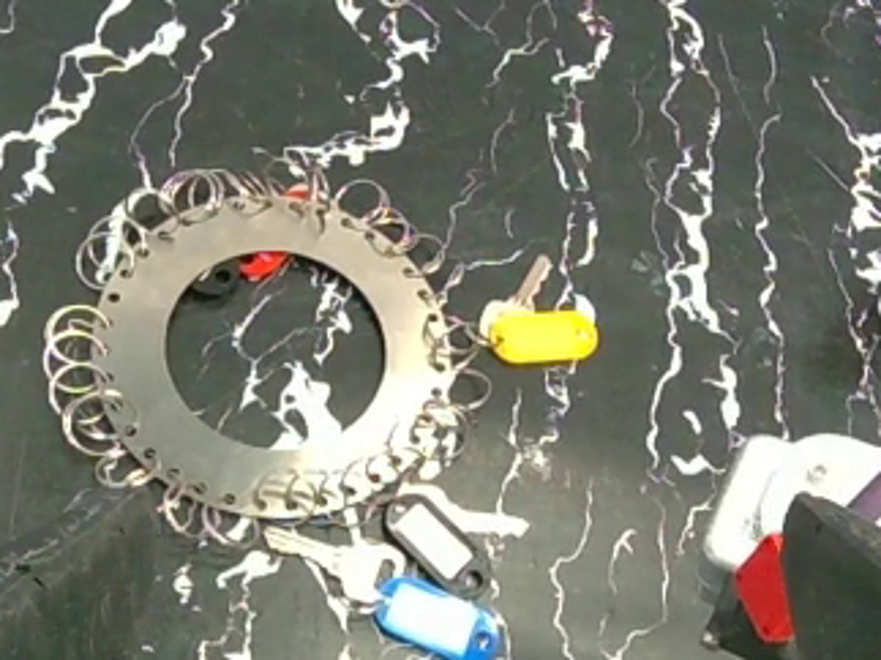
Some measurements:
Prompt: how far do the fingers have to go forward to get to the yellow key @ x=560, y=334
Answer in inches.
Response: 9.0

Prompt: Lateral offset direction of the yellow key @ x=560, y=334 relative to the TCP: left or right?
Response: right

